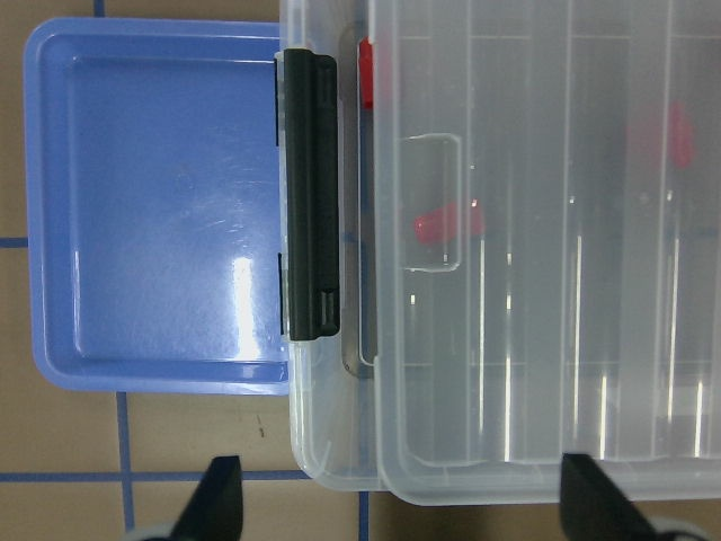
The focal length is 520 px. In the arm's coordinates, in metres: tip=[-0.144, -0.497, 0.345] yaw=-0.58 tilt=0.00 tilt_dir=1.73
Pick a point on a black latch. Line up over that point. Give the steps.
Black latch: at (309, 73)
Where the gripper would land: (377, 295)
Offset right in the picture ≈ -0.044 m
Offset up in the picture ≈ 0.161 m
Picture right, in the arm's axes = (cos(yaw), sin(yaw)) = (cos(-0.58), sin(-0.58)) = (0.836, -0.548)
Picture up, in the arm's axes = (-sin(yaw), cos(yaw)) = (0.548, 0.836)
Move = offset right × picture right + offset up × picture up = -0.044 × (0.836, -0.548) + 0.161 × (0.548, 0.836) = (0.051, 0.159) m
Target = tip + move = (-0.144, -0.497) + (0.051, 0.159) = (-0.093, -0.338) m
Distance to move = √(0.051² + 0.159²) = 0.167 m
Lined up before moving (within 0.02 m)? 0.167 ≥ 0.02, so no
